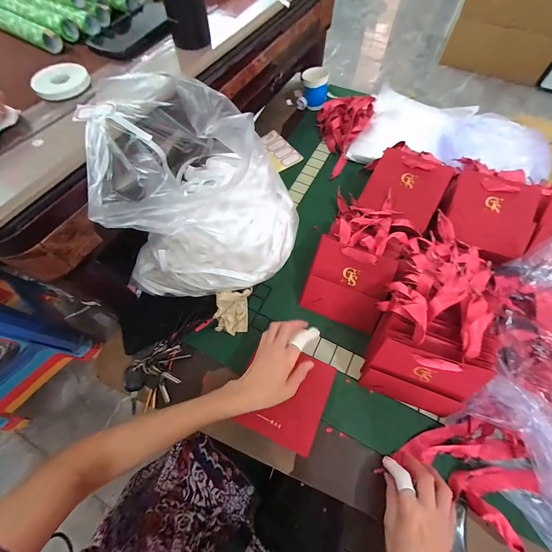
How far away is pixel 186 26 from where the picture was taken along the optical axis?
0.438m

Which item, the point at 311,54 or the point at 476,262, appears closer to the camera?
the point at 476,262

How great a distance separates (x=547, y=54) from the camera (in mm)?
1525

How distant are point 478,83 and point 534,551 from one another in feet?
6.600

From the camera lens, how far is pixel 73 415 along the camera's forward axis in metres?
0.905

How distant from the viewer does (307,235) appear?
59.1 centimetres

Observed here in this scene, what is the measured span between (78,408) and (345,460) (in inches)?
36.20

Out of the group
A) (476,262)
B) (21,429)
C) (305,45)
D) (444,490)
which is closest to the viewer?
(444,490)

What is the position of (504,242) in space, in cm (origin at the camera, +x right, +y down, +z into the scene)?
(42.0, -6.2, 50.6)

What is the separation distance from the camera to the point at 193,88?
290 mm

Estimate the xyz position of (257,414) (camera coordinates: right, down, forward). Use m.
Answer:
(-0.029, 0.217, 0.431)

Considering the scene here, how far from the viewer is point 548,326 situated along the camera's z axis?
434 millimetres

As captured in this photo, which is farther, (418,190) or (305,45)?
(305,45)

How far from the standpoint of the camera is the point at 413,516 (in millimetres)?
334

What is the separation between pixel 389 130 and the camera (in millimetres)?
696

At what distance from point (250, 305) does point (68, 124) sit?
38.2cm

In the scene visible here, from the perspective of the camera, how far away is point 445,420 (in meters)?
0.429

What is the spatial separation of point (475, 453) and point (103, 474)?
0.493 metres

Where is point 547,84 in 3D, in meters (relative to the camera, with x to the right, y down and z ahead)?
(1.569, -1.105, 1.588)

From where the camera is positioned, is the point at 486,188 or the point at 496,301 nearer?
the point at 496,301

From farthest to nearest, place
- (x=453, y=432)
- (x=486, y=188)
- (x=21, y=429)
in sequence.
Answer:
(x=21, y=429), (x=486, y=188), (x=453, y=432)

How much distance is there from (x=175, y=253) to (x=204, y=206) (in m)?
0.087

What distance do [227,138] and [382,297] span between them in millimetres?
352
